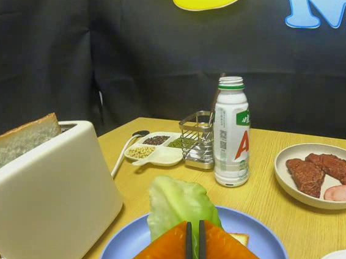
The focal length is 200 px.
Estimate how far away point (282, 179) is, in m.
0.305
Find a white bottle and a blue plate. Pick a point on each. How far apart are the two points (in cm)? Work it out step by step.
White bottle: at (232, 132), depth ≈ 30.2 cm
Blue plate: at (265, 241), depth ≈ 20.5 cm
Offset in the image plane ≈ 15.9 cm
Depth offset = 30.2 - 20.5 = 9.7 cm
Straight-line distance = √(offset in the image plane² + depth offset²) = √(15.9² + 9.7²) = 18.6 cm
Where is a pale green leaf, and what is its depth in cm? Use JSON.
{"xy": [180, 202], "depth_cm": 15.6}
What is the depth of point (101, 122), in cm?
98.3
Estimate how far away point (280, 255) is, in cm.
17.6
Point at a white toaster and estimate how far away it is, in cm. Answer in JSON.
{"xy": [41, 204], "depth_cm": 15.1}
